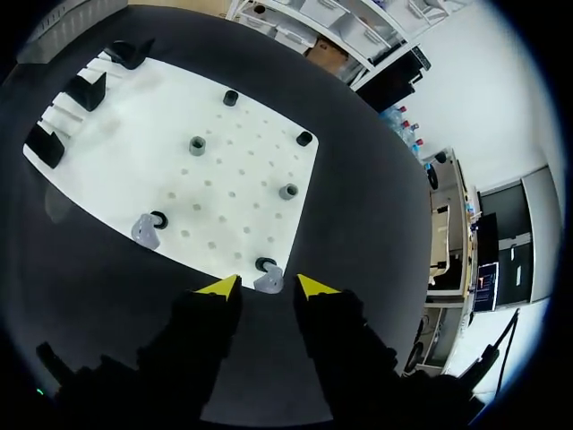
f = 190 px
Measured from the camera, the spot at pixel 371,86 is 46.0 inches away.
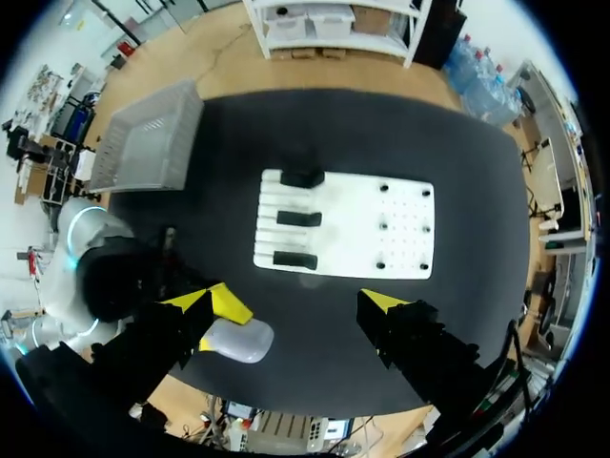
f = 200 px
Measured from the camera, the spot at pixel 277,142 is 13.3 inches away.
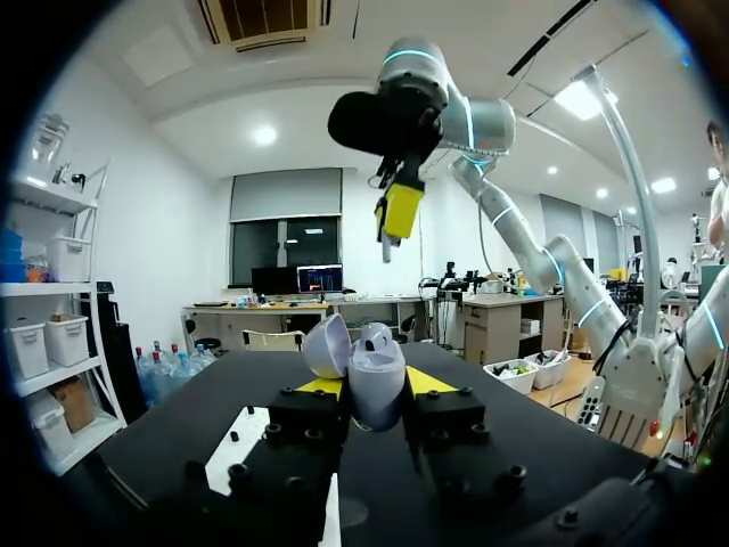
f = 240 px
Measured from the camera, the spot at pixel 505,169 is 105.2 inches away.
